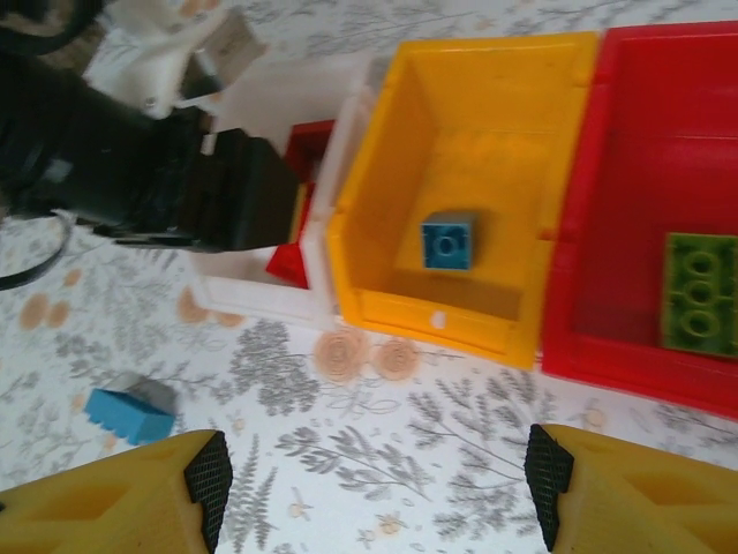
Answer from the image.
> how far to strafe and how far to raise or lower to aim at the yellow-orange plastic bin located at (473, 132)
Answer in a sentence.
Move 0.076 meters to the right and 0.028 meters up.
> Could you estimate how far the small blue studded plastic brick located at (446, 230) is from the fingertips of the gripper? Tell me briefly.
0.210 meters from the fingertips.
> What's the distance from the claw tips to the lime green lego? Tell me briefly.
0.215 meters from the fingertips.
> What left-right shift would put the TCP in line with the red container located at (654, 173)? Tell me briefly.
0.173 meters to the right, more or less.
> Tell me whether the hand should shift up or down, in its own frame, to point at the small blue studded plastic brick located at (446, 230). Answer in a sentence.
For pointing at the small blue studded plastic brick located at (446, 230), the required vertical shift in gripper coordinates is down.
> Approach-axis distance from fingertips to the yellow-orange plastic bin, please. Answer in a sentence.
The yellow-orange plastic bin is 0.277 meters ahead.
